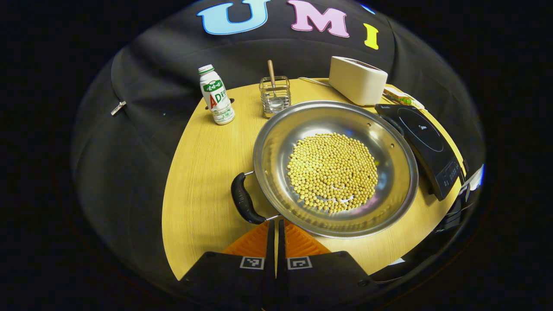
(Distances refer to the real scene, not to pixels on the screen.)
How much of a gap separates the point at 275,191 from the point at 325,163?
0.367 feet

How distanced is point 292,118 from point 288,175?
0.395 ft

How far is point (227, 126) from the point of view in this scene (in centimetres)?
36.9

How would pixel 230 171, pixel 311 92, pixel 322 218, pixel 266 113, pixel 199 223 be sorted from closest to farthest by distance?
pixel 322 218 → pixel 199 223 → pixel 230 171 → pixel 266 113 → pixel 311 92

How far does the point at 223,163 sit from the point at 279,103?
22.5cm

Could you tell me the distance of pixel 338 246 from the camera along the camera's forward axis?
0.16m

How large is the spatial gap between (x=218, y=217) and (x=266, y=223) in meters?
0.13

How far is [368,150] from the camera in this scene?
0.800ft

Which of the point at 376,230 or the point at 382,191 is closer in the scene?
the point at 376,230

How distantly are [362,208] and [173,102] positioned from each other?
85.4 centimetres

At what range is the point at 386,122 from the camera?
0.21m

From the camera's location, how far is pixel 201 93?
1.803 ft

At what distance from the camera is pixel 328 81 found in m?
0.53

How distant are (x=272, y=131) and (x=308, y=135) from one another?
89mm

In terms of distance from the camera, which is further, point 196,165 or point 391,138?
point 196,165

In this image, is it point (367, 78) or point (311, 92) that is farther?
point (311, 92)

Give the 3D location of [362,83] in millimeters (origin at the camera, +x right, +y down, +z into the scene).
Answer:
(264, -259, 301)

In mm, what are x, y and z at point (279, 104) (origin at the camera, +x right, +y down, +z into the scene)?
(11, -161, 343)

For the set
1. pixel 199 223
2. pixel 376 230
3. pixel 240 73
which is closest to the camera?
pixel 376 230

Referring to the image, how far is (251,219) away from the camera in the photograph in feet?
0.49

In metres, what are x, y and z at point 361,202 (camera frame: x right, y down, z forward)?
(0.142, 0.084, 0.185)

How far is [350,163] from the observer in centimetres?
23.3

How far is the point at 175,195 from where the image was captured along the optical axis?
234mm
